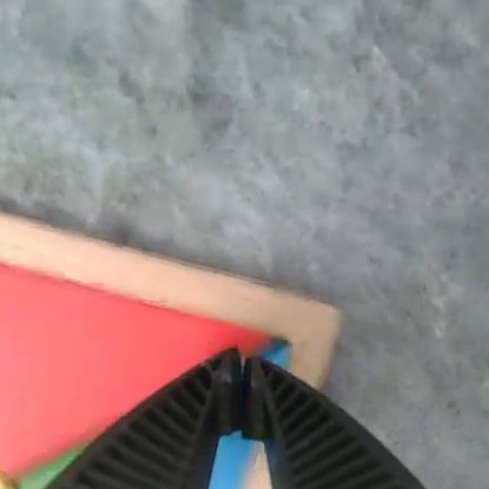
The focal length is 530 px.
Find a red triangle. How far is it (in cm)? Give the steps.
Location: (41, 358)
Endpoints: (33, 466), (81, 285)
Size in the image = sqrt((81 - 33)^2 + (466 - 285)^2) = 187 px
True size ≈ 4.6 cm
Distance = focal length * true size / size in the image = 530 * 4.6 / 187 = 13.0 cm
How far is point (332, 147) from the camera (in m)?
0.130
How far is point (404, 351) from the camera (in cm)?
14.0
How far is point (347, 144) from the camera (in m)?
0.131
